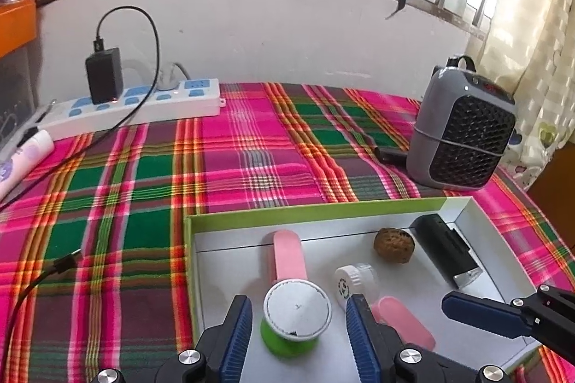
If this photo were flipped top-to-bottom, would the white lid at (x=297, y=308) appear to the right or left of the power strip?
right

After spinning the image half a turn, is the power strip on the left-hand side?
no

